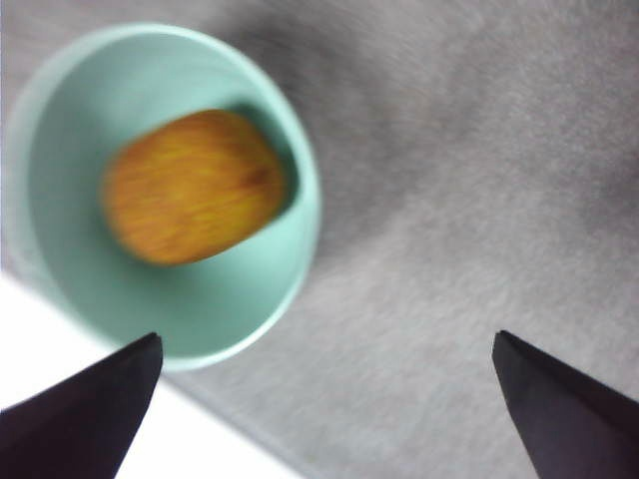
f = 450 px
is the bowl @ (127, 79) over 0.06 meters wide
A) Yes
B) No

A

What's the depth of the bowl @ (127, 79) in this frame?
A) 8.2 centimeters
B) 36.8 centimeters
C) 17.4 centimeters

C

